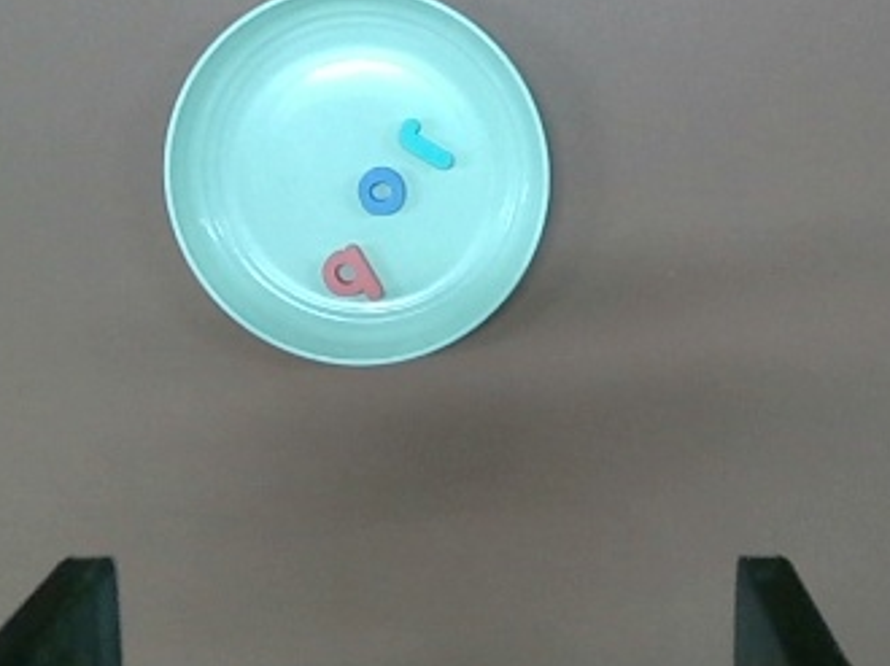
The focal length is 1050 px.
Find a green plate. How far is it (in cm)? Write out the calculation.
Pixel: (354, 146)
Opposite edges: (221, 37), (491, 308)
Size in the image = sqrt((491 - 221)^2 + (308 - 37)^2) = 383 px
Real size ≈ 19.6 cm
Distance from the camera = focal length * real size / size in the image = 1050 * 19.6 / 383 = 53.7 cm
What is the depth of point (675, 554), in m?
0.58
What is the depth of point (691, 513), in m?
0.58
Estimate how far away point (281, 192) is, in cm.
55.7
